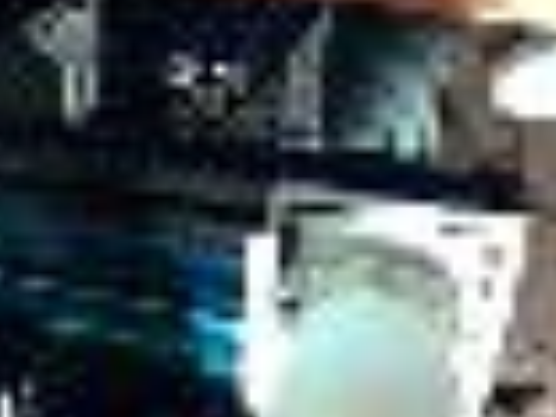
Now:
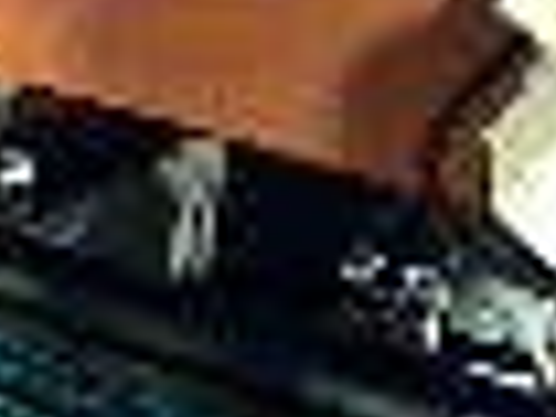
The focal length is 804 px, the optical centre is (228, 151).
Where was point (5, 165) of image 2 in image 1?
out of view
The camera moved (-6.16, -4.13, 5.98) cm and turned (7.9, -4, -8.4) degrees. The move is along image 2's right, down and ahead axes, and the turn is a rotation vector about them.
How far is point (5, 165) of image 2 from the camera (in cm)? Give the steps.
Same point in image 1: out of view, so can't triangulate
Depth ≈ 47.2 cm
